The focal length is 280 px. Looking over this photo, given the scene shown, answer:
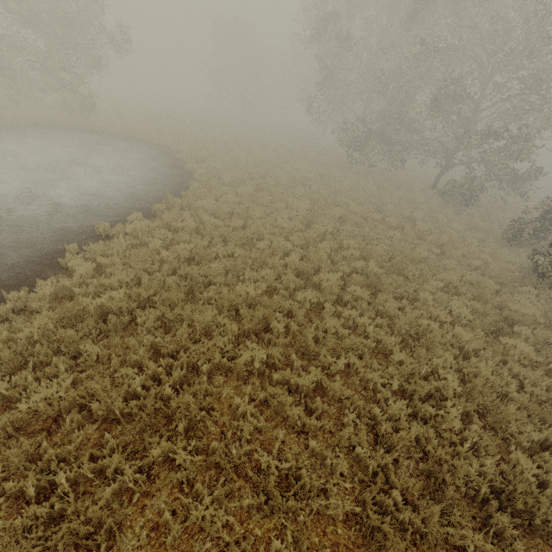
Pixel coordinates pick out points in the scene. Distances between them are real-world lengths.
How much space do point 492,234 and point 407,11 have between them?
13242 mm

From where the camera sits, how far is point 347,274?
933 cm

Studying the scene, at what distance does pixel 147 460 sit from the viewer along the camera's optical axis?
12.6 feet

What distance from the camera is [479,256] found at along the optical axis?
13031 millimetres

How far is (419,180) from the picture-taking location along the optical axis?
26.4 metres

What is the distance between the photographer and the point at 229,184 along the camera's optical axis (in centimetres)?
1514

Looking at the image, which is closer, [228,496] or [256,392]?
[228,496]

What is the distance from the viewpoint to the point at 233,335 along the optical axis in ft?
18.3

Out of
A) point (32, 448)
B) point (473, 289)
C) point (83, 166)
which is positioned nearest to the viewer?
point (32, 448)

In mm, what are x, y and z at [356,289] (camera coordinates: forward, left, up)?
(8102, -2367, -392)

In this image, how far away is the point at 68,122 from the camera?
20203 millimetres

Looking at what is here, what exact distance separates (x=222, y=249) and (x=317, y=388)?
5275 mm

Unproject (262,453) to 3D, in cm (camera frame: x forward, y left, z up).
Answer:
(403, 20, -259)

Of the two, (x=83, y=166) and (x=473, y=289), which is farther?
(x=83, y=166)

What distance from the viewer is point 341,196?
15953 millimetres

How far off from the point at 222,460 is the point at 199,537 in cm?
81

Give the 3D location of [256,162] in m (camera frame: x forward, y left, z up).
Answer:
(18.97, 1.33, 7.79)

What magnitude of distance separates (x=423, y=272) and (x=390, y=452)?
7169 millimetres

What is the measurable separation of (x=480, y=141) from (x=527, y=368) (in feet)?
52.7

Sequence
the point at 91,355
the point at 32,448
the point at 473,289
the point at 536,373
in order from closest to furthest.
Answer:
the point at 32,448 < the point at 91,355 < the point at 536,373 < the point at 473,289

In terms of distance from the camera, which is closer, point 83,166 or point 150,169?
point 83,166

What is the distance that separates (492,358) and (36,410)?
9742 millimetres

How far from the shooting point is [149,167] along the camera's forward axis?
1577 cm
